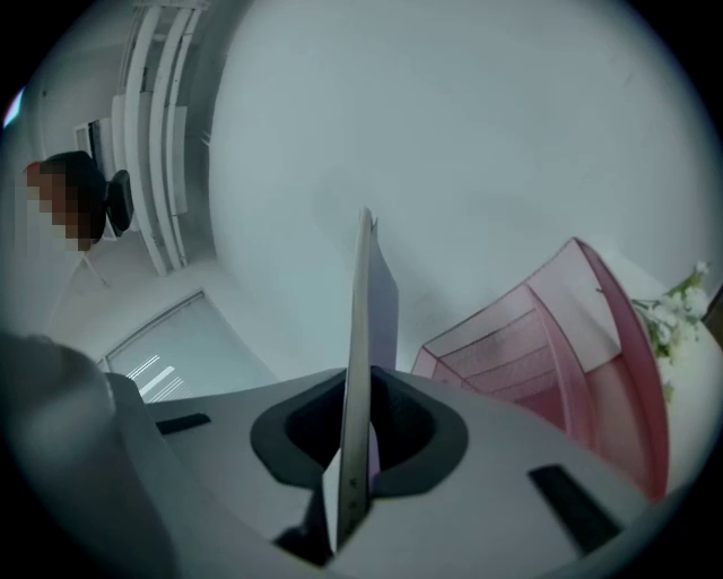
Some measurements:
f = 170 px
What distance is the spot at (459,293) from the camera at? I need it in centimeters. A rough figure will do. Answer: Approximately 43 cm
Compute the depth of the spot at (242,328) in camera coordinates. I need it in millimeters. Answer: Approximately 1170 mm
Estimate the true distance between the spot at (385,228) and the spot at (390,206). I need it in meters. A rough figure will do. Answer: Approximately 0.06 m
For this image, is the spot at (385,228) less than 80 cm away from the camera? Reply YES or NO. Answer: YES
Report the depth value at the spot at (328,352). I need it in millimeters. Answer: Approximately 916 mm
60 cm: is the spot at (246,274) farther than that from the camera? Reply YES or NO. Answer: YES
